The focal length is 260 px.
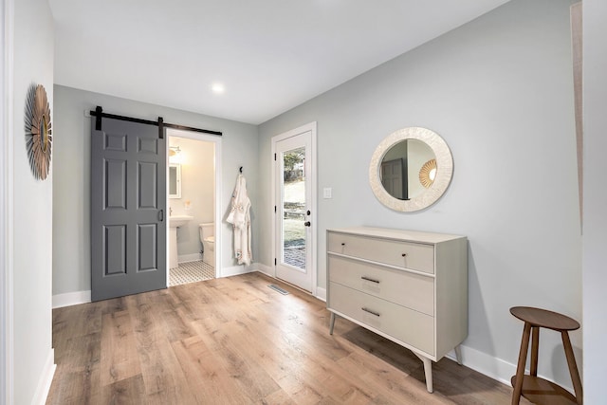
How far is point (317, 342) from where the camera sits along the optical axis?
2154 millimetres

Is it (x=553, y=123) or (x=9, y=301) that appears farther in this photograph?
(x=553, y=123)

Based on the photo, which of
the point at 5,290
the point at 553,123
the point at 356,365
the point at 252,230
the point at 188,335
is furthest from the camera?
the point at 252,230

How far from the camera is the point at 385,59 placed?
2330mm

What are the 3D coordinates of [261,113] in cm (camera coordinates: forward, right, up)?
(373, -60, 127)

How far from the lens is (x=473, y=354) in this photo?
5.96ft

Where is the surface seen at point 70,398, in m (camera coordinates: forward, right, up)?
(1.53, -1.36, -1.15)

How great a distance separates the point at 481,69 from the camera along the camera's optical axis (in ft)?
5.85

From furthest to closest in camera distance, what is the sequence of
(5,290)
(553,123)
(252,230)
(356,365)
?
(252,230) > (356,365) > (553,123) > (5,290)

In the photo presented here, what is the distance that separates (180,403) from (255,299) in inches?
61.6

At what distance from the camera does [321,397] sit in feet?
5.09

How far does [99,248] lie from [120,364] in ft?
5.51

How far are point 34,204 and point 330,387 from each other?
1981 mm

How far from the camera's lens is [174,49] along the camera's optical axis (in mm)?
2180

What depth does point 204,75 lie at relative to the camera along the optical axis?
262 cm

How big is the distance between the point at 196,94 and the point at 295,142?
130cm

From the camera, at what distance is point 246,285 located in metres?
3.54

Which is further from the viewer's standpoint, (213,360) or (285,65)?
(285,65)

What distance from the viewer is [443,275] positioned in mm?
1650

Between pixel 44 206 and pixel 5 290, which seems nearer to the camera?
pixel 5 290

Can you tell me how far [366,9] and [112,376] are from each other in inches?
116

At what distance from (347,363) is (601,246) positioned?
1.61m

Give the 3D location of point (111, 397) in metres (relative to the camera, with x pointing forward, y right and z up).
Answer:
(1.55, -1.13, -1.15)
